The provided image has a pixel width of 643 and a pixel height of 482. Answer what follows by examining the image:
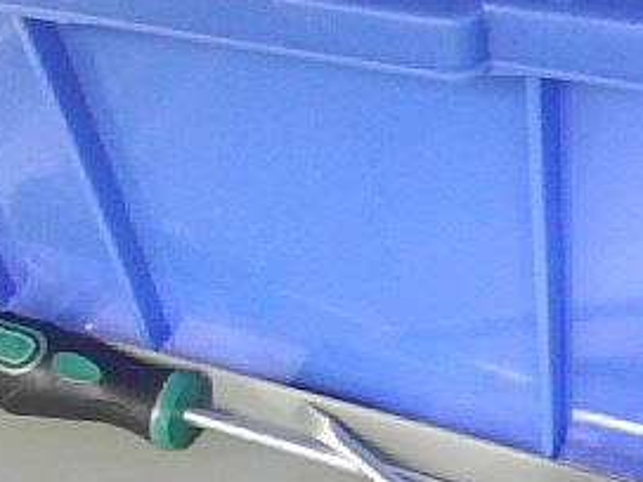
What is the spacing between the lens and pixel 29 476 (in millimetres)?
373

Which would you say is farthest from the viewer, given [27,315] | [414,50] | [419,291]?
[27,315]

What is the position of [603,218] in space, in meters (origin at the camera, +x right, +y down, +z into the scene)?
(0.063, -0.005, 0.263)

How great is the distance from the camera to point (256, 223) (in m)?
0.32

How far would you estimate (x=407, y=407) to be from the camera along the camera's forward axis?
352 mm

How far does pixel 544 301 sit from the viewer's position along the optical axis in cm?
28.2

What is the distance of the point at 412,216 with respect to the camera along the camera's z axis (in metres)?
0.29

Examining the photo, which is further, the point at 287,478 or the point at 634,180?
the point at 287,478

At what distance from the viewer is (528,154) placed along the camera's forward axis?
25.9cm

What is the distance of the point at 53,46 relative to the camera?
0.998 ft

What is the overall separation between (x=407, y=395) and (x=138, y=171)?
103mm

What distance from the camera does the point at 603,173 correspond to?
0.25 metres

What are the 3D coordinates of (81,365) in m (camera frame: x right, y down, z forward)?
(-0.076, 0.039, 0.369)

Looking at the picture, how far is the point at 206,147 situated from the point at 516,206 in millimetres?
85

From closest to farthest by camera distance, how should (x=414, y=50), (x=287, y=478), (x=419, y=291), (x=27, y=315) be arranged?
(x=414, y=50), (x=419, y=291), (x=287, y=478), (x=27, y=315)

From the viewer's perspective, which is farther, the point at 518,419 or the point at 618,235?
the point at 518,419

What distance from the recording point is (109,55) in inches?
11.80

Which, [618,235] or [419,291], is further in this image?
[419,291]

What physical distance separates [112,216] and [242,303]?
0.05 m

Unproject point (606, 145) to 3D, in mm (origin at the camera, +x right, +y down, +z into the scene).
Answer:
(60, -20, 247)

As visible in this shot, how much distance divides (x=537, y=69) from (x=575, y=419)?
124 millimetres

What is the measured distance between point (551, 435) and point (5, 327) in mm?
178

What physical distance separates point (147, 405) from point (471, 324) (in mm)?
111
